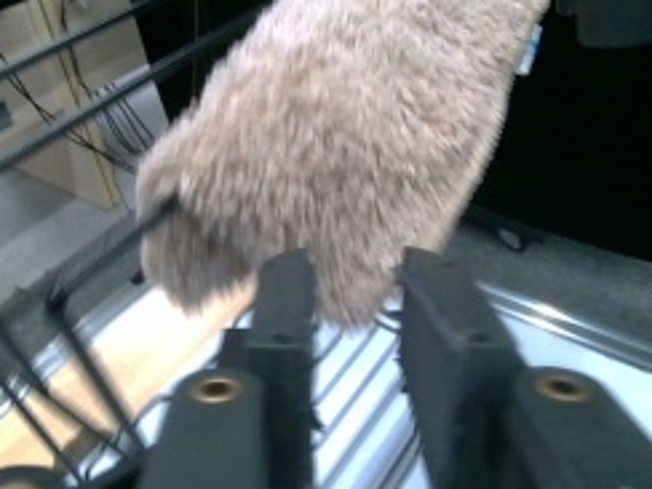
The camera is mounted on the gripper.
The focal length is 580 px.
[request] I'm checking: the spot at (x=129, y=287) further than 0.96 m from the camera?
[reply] Yes
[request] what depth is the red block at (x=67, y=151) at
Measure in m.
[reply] I can't tell, because I don't see any red block.
